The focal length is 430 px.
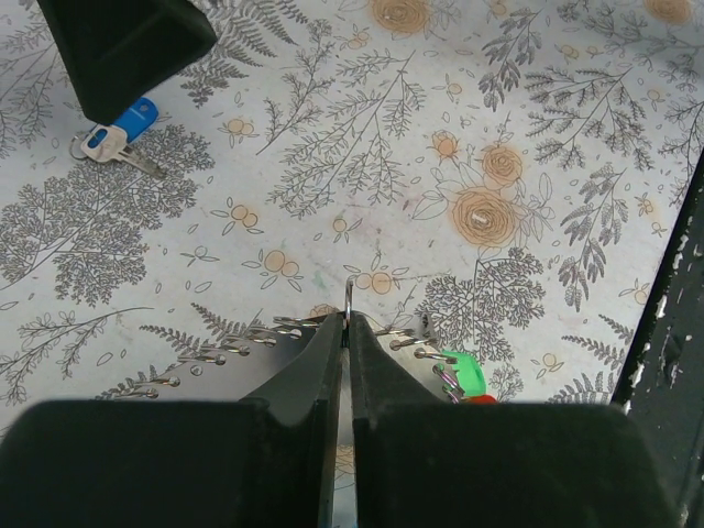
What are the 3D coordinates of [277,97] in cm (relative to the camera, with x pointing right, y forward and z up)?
(-5.0, 27.6, 11.2)

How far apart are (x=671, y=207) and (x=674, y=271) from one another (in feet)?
0.149

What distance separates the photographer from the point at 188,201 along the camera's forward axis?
246mm

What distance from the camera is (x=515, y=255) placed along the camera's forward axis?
0.829ft

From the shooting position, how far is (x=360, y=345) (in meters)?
0.112

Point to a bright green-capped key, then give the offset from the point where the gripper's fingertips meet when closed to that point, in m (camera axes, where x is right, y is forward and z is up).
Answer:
(466, 372), offset (0.061, 0.068, -0.034)

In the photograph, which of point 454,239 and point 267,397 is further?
point 454,239

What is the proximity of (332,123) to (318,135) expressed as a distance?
13 millimetres

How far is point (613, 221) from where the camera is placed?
266 millimetres

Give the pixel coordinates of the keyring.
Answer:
(348, 292)

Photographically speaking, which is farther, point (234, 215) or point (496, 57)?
point (496, 57)

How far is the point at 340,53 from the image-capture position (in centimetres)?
29.3

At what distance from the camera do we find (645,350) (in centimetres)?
23.9

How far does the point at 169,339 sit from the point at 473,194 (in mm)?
193

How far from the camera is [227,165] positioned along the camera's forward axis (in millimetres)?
256

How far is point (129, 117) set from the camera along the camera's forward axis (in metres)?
0.258

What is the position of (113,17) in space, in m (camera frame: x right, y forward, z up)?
(-0.095, 0.167, 0.100)

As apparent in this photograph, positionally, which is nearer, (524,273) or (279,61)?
(524,273)

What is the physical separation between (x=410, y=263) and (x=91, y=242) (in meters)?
0.177
